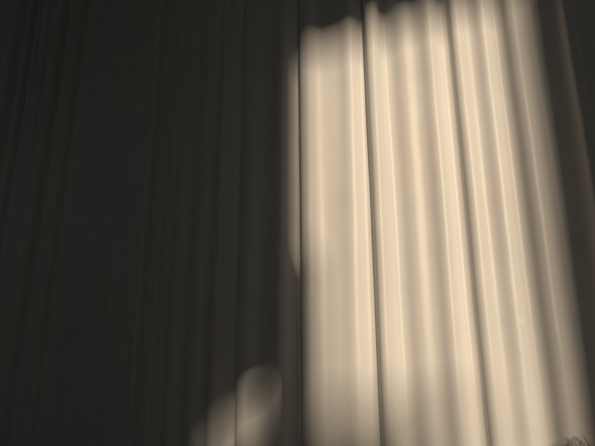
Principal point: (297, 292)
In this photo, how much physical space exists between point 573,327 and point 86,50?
547cm

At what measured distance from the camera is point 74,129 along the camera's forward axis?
5345 millimetres

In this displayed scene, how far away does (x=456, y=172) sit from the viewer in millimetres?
3668

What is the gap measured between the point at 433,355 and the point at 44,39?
564cm

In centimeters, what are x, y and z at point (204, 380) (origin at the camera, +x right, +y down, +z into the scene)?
(-74, 70, 406)

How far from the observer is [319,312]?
377cm

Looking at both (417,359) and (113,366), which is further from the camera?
(113,366)

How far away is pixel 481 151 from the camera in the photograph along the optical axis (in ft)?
11.7

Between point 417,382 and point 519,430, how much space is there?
0.67 meters

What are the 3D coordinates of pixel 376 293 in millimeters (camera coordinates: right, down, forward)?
(565, 11, 3640)

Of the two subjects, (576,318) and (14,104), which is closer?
(576,318)

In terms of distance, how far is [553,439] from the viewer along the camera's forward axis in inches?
120

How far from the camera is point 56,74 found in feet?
18.5

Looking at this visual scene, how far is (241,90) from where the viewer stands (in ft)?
15.2

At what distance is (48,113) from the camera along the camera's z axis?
18.0 ft

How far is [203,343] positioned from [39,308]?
1.86 m

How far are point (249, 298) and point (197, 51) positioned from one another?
2.59 metres

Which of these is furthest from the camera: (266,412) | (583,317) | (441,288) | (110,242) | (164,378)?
(110,242)

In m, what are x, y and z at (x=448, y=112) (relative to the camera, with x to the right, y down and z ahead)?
(1.12, -1.33, 3.78)

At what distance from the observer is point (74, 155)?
5.25 metres

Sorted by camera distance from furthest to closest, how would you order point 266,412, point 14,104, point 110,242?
point 14,104, point 110,242, point 266,412

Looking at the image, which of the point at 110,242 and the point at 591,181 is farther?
the point at 110,242

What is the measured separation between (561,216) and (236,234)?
2443 mm
